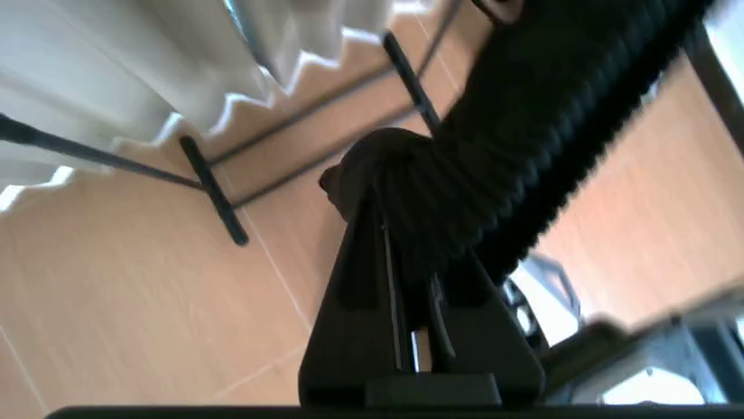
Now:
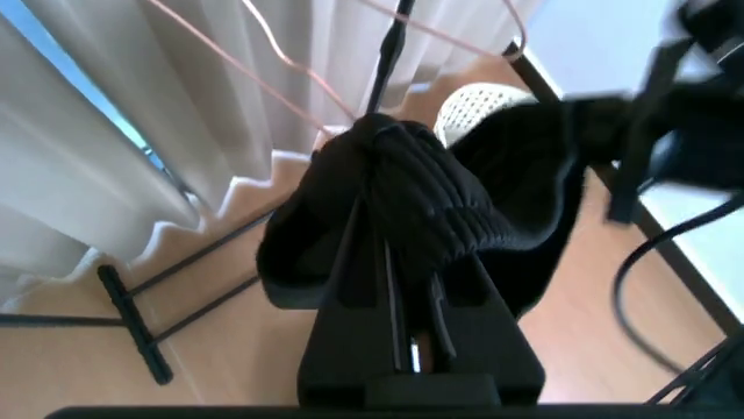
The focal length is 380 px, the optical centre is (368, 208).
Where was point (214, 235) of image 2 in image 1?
[283, 113]
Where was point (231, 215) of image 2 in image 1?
[300, 94]
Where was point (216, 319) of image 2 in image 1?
[286, 193]
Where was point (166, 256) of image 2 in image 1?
[240, 129]
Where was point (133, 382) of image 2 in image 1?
[216, 240]
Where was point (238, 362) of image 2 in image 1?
[306, 234]
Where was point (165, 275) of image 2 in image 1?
[239, 148]
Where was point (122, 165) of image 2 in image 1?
[207, 25]
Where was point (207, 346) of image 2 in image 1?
[278, 217]
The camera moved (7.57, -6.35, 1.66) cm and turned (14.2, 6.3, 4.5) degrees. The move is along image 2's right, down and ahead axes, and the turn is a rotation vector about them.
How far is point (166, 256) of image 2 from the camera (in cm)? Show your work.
Same point in image 1: (240, 129)
Lens distortion: small
Without the rotation = (240, 129) rotated by (-14.2, -6.3, -4.5) degrees = (192, 235)
Parallax in x = 192 - 166 = 26 px
Pixels from centre = 192 - 368 = -176 px
Depth = (focal length · move right - pixels from centre · move ahead) / parallax = (380 · 7.57 - (-176) · 1.66) / 26 = (2876.6 - (-292.16)) / 26 = 3168.76 / 26 = 121.9 cm
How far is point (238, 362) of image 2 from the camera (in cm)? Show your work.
Same point in image 1: (306, 234)
Lens distortion: small
Without the rotation = (306, 234) rotated by (-14.2, -6.3, -4.5) degrees = (264, 341)
Parallax in x = 264 - 238 = 26 px
Pixels from centre = 264 - 368 = -104 px
Depth = (focal length · move right - pixels from centre · move ahead) / parallax = (380 · 7.57 - (-104) · 1.66) / 26 = (2876.6 - (-172.64)) / 26 = 3049.24 / 26 = 117.3 cm
